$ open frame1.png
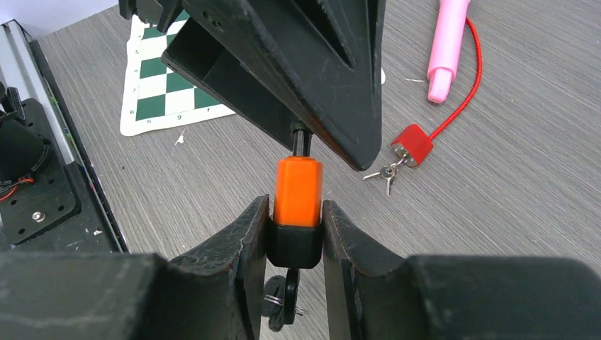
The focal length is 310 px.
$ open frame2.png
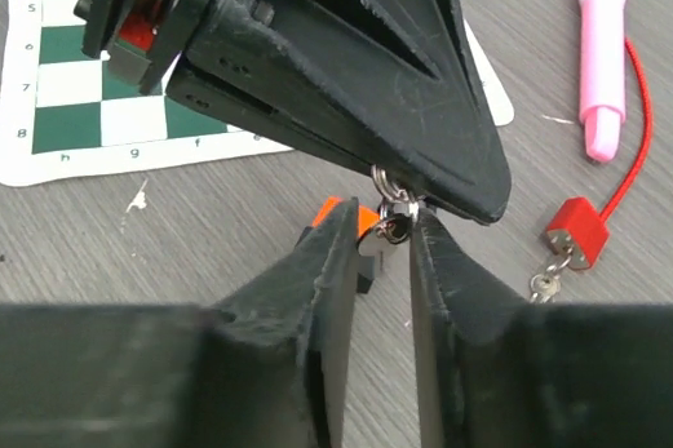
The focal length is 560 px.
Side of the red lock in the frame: right.
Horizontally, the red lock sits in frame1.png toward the right.
